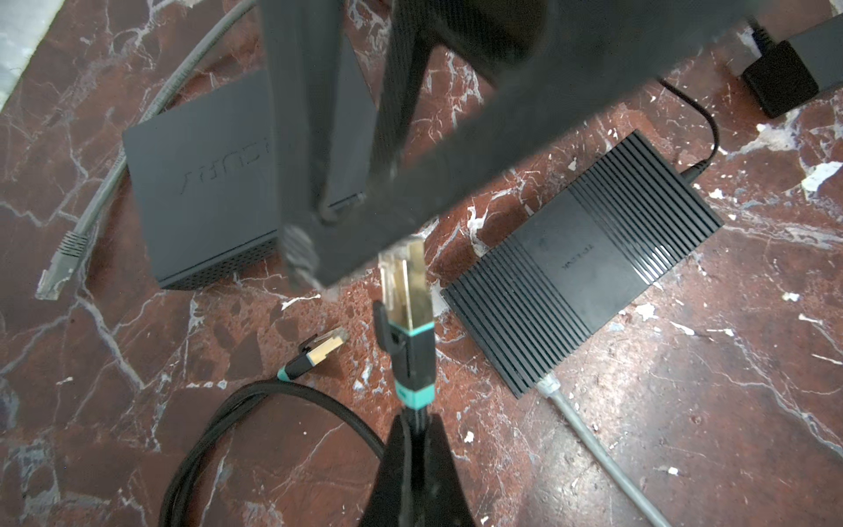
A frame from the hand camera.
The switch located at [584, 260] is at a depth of 16 cm.
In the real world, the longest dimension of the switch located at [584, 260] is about 14 cm.
